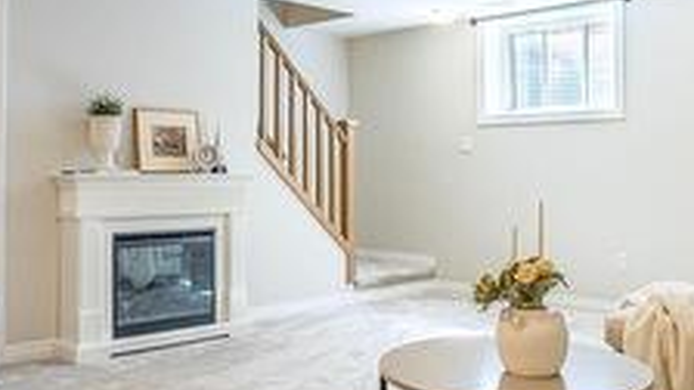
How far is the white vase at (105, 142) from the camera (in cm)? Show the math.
Edges: (105, 114), (105, 170)
Actual size ≈ 32.6 cm
Apparent size = 170 − 114 = 56 px
Focal length ≈ 770 px
Depth = focal length × actual size ÷ apparent size = 770 × 32.6 ÷ 56 = 448.2 cm
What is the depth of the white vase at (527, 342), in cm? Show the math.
Edges: (495, 342), (570, 342)
Actual size ≈ 25.4 cm
Apparent size = 570 − 495 = 75 px
Depth = focal length × actual size ÷ apparent size = 770 × 25.4 ÷ 75 = 260.8 cm
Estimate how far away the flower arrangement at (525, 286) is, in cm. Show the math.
Edges: (472, 285), (566, 285)
Actual size ≈ 32.2 cm
Apparent size = 566 − 472 = 94 px
Depth = focal length × actual size ÷ apparent size = 770 × 32.2 ÷ 94 = 263.8 cm
